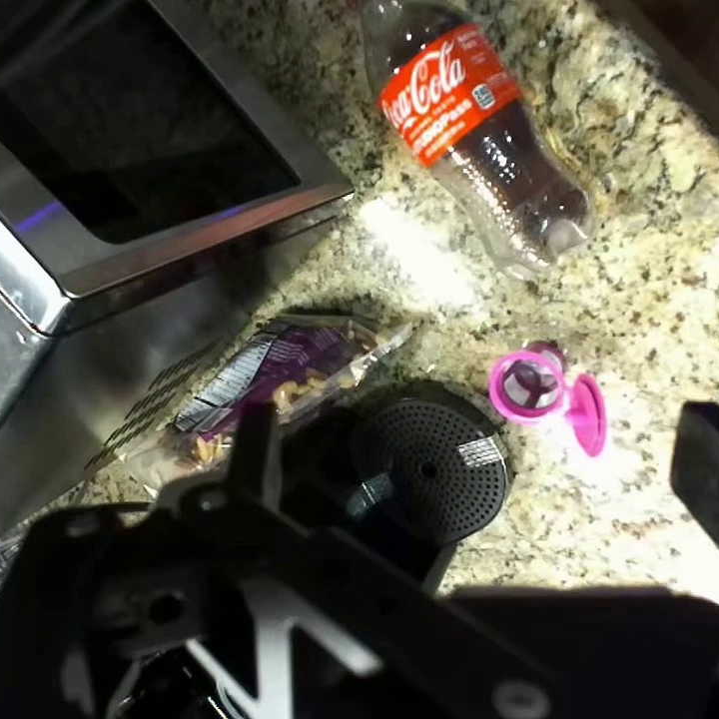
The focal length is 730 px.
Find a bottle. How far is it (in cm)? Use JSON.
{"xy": [471, 128], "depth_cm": 41.3}
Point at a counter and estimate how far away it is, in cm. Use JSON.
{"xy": [709, 276], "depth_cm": 45.2}
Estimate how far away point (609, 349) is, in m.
0.50
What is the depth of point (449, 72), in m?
0.41
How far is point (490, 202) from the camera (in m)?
0.43
